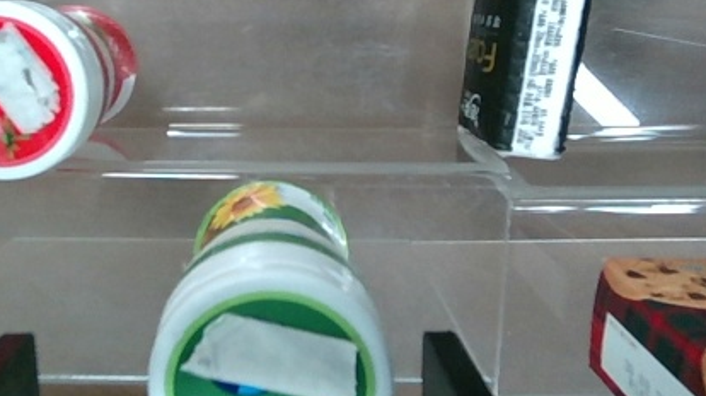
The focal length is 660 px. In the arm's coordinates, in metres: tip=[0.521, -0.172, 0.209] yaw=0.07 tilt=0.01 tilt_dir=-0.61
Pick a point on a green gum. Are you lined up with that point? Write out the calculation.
Green gum: pixel (270, 374)
Where the gripper would land: (232, 339)
Offset right in the image ≈ 0.009 m
Offset up in the image ≈ -0.002 m
Image right, in the arm's axes = (cos(yaw), sin(yaw)) = (cos(0.07), sin(0.07)) = (0.998, 0.070)
Image up, in the arm's axes = (-sin(yaw), cos(yaw)) = (-0.070, 0.998)
Move = offset right × image right + offset up × image up = 0.009 × (0.998, 0.070) + (-0.002) × (-0.070, 0.998) = (0.009, -0.001) m
Target = tip + move = (0.521, -0.172) + (0.009, -0.001) = (0.530, -0.173) m
Distance to move = √(0.009² + (-0.001)²) = 0.009 m
Lined up (within 0.02 m)? 0.009 < 0.02, so yes
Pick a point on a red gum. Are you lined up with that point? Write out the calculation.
Red gum: pixel (11, 89)
Where the gripper would land: (232, 339)
Offset right in the image ≈ -0.067 m
Offset up in the image ≈ 0.056 m
Image right, in the arm's axes = (cos(yaw), sin(yaw)) = (cos(0.07), sin(0.07)) = (0.998, 0.070)
Image up, in the arm's axes = (-sin(yaw), cos(yaw)) = (-0.070, 0.998)
Move = offset right × image right + offset up × image up = -0.067 × (0.998, 0.070) + 0.056 × (-0.070, 0.998) = (-0.071, 0.051) m
Target = tip + move = (0.521, -0.172) + (-0.071, 0.051) = (0.450, -0.121) m
Distance to move = √((-0.071)² + 0.051²) = 0.087 m
Lined up (within 0.02 m)? 0.087 ≥ 0.02, so no
